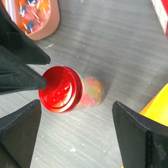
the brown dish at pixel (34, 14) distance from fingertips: 30.0 centimeters
